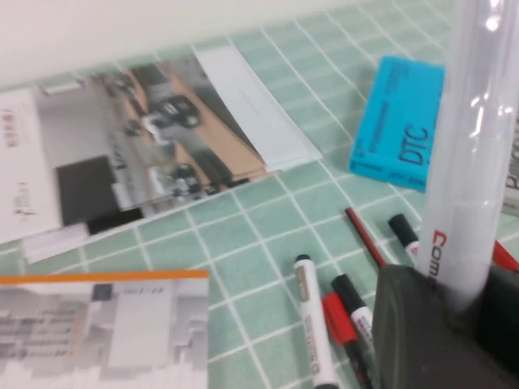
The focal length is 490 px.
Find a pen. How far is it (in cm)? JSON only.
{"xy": [318, 344], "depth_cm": 34.6}
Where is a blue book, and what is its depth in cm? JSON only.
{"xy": [393, 142], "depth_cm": 46.1}
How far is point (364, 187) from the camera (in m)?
0.456
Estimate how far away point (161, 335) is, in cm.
35.5
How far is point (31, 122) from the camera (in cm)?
51.2
